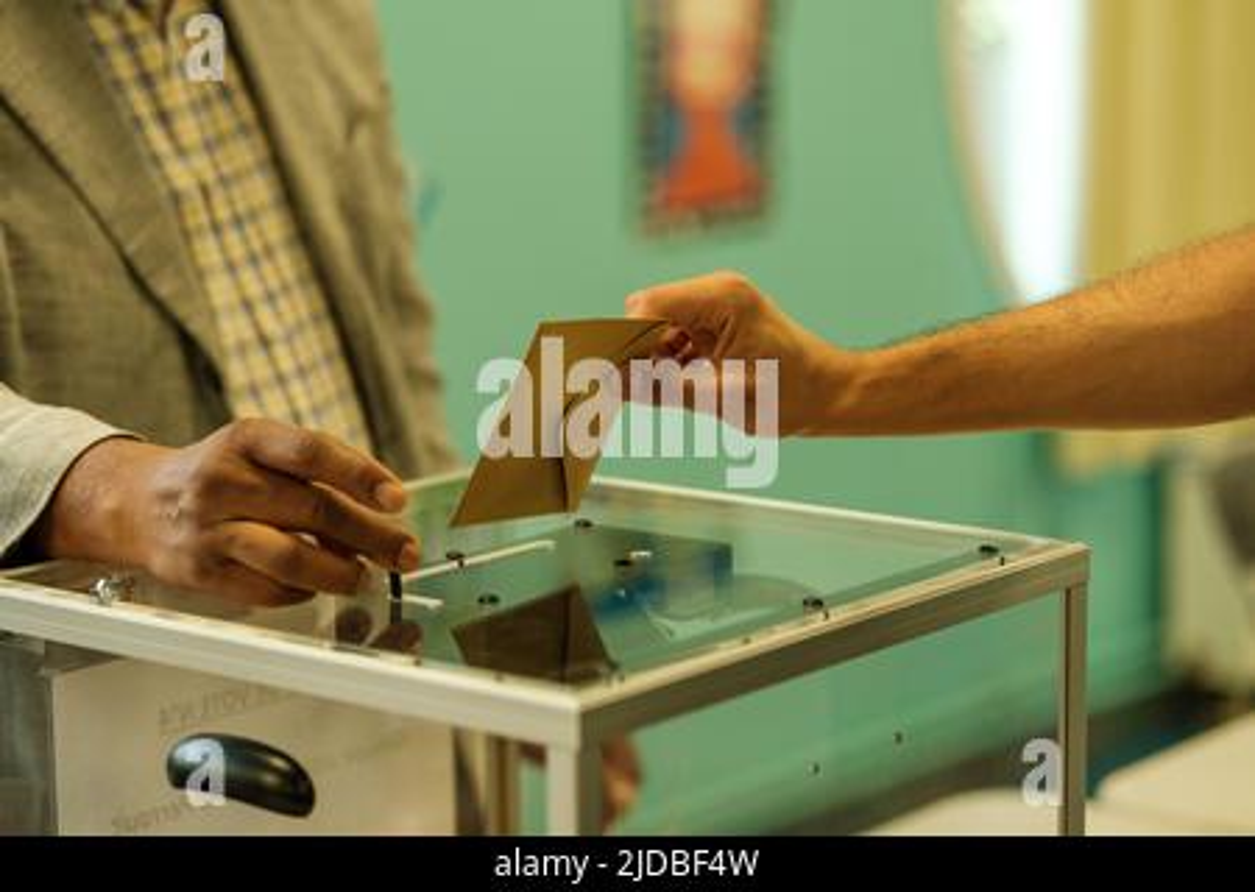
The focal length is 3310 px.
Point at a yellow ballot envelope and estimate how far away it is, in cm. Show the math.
Pixel: (545, 416)
Opposite edges: (486, 522), (617, 319)
Size in pixels = √((617 - 486)² + (522 - 319)²) = 242 px
True size ≈ 11.5 cm
Distance from the camera = focal length · true size / size in pixels = 3310 · 11.5 / 242 = 157.3 cm
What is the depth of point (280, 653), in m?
1.469
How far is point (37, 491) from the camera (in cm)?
170.4
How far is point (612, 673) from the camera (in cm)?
141.0
